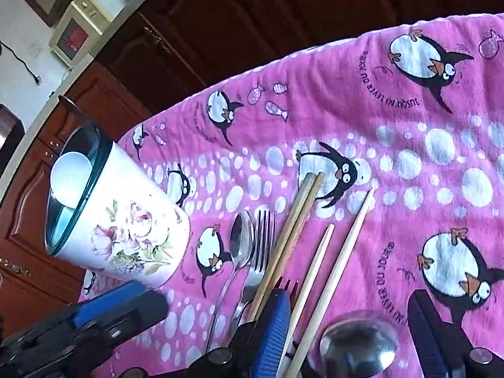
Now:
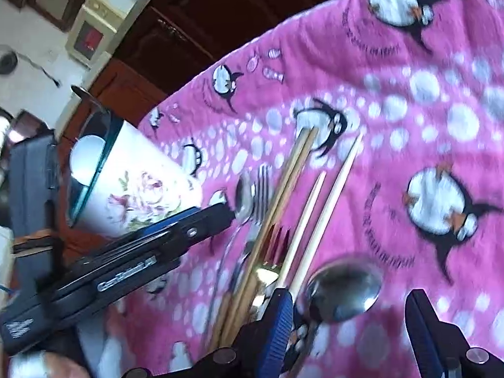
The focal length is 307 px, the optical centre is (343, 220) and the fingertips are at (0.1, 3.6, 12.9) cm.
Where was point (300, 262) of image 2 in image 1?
[310, 316]
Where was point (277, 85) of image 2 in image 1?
[280, 122]
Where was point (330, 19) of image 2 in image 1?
[346, 60]
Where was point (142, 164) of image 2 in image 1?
[131, 193]
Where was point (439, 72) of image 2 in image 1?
[455, 131]
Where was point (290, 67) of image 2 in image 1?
[297, 105]
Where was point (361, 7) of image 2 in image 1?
[380, 53]
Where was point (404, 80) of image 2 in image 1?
[419, 136]
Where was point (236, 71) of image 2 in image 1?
[236, 100]
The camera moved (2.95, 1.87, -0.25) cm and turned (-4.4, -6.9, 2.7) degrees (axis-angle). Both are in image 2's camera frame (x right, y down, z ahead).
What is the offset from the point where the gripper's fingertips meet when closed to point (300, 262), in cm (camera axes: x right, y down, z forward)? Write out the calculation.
In image 1: (310, 316)
Lens distortion: small
Without the rotation = (310, 316) rotated by (4.4, 6.9, -2.7) degrees = (351, 291)
Disparity in x = 351 − 300 = 51 px
Pixels from centre = 351 − 343 = 8 px
Depth = (focal length × move right − pixels from centre × move ahead) ÷ disparity = (307 × 2.95 − 8 × (-0.25)) ÷ 51 = (905.65 − (-2)) ÷ 51 = 907.65 ÷ 51 = 17.8 cm
Right of the camera = (x − centre x) × depth ÷ focal length = (300 − 343) × 17.8 ÷ 307 = -2.5 cm
Down from the camera = (y − centre y) × depth ÷ focal length = (262 − 220) × 17.8 ÷ 307 = 2.4 cm
From the fingertips = (right, down, depth) − fingertips = (-2.5, 2.4, 17.8) − (0.1, 3.6, 12.9) = (-2.6, -1.2, 4.9) cm
Would the fingertips close on that exact spot? no
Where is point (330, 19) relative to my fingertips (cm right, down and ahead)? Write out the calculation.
In image 1: (346, 60)
Lens distortion: noticeable, but triangulation still works here
Without the rotation = (346, 60) rotated by (4.4, 6.9, -2.7) degrees = (376, 27)
Disparity in x = 376 − 330 = 46 px
Pixels from centre = 376 − 343 = 33 px
Depth = (focal length × move right − pixels from centre × move ahead) ÷ disparity = (307 × 2.95 − 33 × (-0.25)) ÷ 46 = (905.65 − (-8.25)) ÷ 46 = 913.9 ÷ 46 = 19.9 cm
Right of the camera ≈ -1.0 cm
Down from the camera ≈ -15.5 cm
From the fingertips = (right, down, depth) − fingertips = (-1.0, -15.5, 19.9) − (0.1, 3.6, 12.9) = (-1.1, -19.1, 7.0) cm
Would the fingertips close on that exact spot? no
